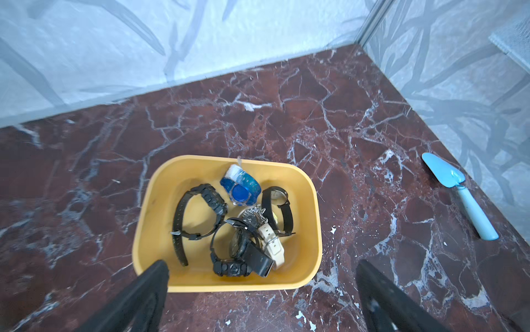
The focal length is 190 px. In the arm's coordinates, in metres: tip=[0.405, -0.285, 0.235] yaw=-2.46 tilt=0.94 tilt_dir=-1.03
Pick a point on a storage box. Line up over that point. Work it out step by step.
Storage box: pixel (229, 283)
Going straight down, the gripper lands at: (240, 265)
Error right in the image ≈ -0.012 m
Error up in the image ≈ -0.018 m
Image right, in the arm's axes = (cos(yaw), sin(yaw)) = (cos(-2.46), sin(-2.46)) = (-0.777, -0.630)
Image up, in the arm's axes = (-sin(yaw), cos(yaw)) = (0.630, -0.777)
Move = error right * image right + error up * image up = -0.012 * (-0.777, -0.630) + (-0.018) * (0.630, -0.777) = (-0.002, 0.022) m
New position = tip + move = (0.405, -0.285) + (-0.002, 0.022) = (0.403, -0.263) m
Length of the move = sqrt((-0.002)^2 + 0.022^2) = 0.022 m
Lined up already (within 0.02 m)? 0.022 >= 0.02, so no
